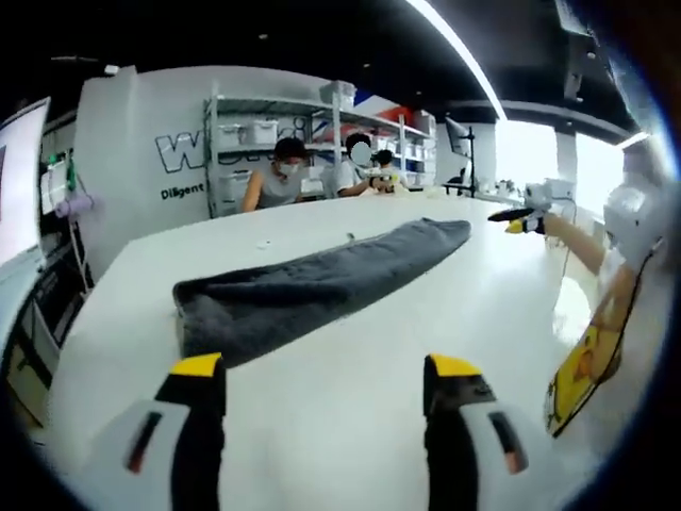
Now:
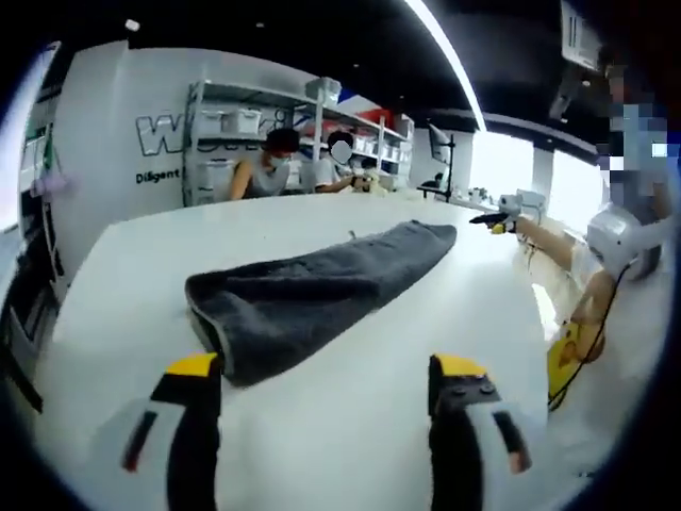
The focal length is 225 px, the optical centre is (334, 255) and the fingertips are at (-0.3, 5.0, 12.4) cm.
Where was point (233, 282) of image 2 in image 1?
[212, 288]
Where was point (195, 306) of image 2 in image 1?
[180, 308]
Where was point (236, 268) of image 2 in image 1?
[217, 276]
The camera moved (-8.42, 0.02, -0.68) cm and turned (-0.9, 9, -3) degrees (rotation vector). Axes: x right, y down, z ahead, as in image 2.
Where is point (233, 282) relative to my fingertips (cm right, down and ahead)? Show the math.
In image 1: (212, 288)
Lens distortion: too large to triangulate
Depth by eye ≈ 24.6 cm
Right of the camera ≈ -12.0 cm
Down from the camera ≈ 3.2 cm
From the fingertips = (right, down, depth) - fingertips = (-12.0, 3.2, 24.6) - (-0.3, 5.0, 12.4) = (-11.7, -1.8, 12.2) cm
Between the fingers? no
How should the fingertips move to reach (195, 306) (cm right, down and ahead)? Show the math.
In image 1: (180, 308)
Lens distortion: too large to triangulate
Depth by eye ≈ 19.6 cm
Right of the camera ≈ -14.4 cm
Down from the camera ≈ 5.2 cm
From the fingertips = (right, down, depth) - fingertips = (-14.4, 5.2, 19.6) - (-0.3, 5.0, 12.4) = (-14.1, 0.2, 7.2) cm
Between the fingers? no
